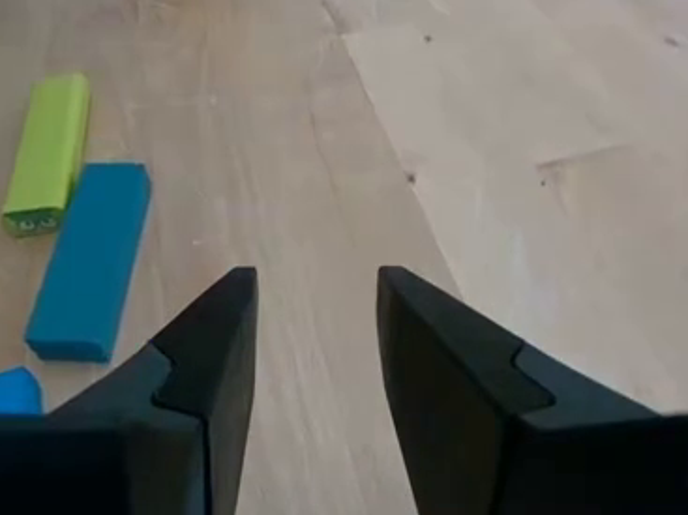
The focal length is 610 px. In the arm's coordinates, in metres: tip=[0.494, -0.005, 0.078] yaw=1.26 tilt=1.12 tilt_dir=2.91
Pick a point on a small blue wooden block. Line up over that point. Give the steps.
Small blue wooden block: pixel (87, 281)
Spot straight below the gripper: (342, 450)
Error right in the image ~ -0.076 m
Error up in the image ~ 0.050 m
Image right, in the arm's axes = (cos(yaw), sin(yaw)) = (cos(1.26), sin(1.26)) = (0.306, 0.952)
Image up, in the arm's axes = (-sin(yaw), cos(yaw)) = (-0.952, 0.306)
Move = error right * image right + error up * image up = -0.076 * (0.306, 0.952) + 0.050 * (-0.952, 0.306) = (-0.071, -0.057) m
Target = tip + move = (0.494, -0.005) + (-0.071, -0.057) = (0.423, -0.062) m
Length of the move = sqrt((-0.071)**2 + (-0.057)**2) = 0.091 m
Lined up already (within 0.02 m)? 0.091 >= 0.02, so no
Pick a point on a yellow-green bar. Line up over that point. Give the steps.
Yellow-green bar: pixel (49, 160)
Spot straight below the gripper: (342, 450)
Error right in the image ~ -0.101 m
Error up in the image ~ 0.106 m
Image right, in the arm's axes = (cos(yaw), sin(yaw)) = (cos(1.26), sin(1.26)) = (0.306, 0.952)
Image up, in the arm's axes = (-sin(yaw), cos(yaw)) = (-0.952, 0.306)
Move = error right * image right + error up * image up = -0.101 * (0.306, 0.952) + 0.106 * (-0.952, 0.306) = (-0.132, -0.064) m
Target = tip + move = (0.494, -0.005) + (-0.132, -0.064) = (0.362, -0.069) m
Length of the move = sqrt((-0.132)**2 + (-0.064)**2) = 0.147 m
Lined up already (within 0.02 m)? 0.147 >= 0.02, so no
